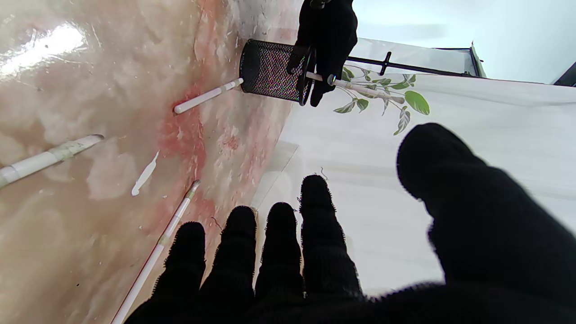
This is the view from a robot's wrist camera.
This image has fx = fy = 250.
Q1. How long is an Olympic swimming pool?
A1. 50 metres

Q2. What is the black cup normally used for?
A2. holding pens or brushes

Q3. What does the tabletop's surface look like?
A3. It is glossy and mottled beige, with reddish patches.

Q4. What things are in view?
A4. mesh cup, pale sticks, leafy sprig, black gripper fingers, glossy surface

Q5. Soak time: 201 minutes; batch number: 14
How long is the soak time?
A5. The soak time is 201 minutes.

Q6. how far apart the spot at x=23, y=31 and the spot at x=447, y=104
Answer in centimeters.
A6. 111 cm

